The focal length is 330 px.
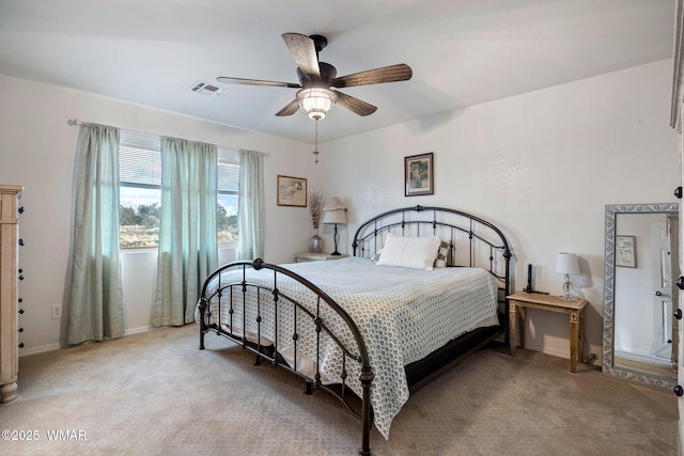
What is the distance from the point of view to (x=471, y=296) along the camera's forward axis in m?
2.73

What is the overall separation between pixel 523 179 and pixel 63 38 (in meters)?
3.99

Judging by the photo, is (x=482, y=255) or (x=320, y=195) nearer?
(x=482, y=255)

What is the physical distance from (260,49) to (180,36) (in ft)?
1.79

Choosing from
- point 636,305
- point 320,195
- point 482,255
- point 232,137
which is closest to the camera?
point 636,305

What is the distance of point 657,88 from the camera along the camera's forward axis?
262 centimetres

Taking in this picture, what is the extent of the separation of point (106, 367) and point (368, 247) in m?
3.11

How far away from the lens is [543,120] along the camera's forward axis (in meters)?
3.14

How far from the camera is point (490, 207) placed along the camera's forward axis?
351 cm

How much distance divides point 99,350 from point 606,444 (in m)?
3.92

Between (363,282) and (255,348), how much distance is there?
101 cm

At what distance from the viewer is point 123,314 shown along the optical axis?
3.48m

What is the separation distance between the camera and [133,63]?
8.84 feet

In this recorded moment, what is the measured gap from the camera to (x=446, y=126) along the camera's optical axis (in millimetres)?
3828

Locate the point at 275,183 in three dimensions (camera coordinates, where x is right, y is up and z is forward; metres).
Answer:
(-0.98, 0.66, 4.84)

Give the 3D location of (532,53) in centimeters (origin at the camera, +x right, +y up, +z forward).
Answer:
(146, 133, 253)

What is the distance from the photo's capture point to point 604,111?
284 cm

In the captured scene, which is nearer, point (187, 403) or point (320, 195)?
point (187, 403)

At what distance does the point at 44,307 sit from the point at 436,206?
4133mm

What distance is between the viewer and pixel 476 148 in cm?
360

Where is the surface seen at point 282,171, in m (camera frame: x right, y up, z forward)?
(-0.89, 0.85, 4.93)

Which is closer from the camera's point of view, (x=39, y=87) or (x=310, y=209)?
(x=39, y=87)

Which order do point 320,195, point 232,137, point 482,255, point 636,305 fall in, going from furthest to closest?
point 320,195, point 232,137, point 482,255, point 636,305
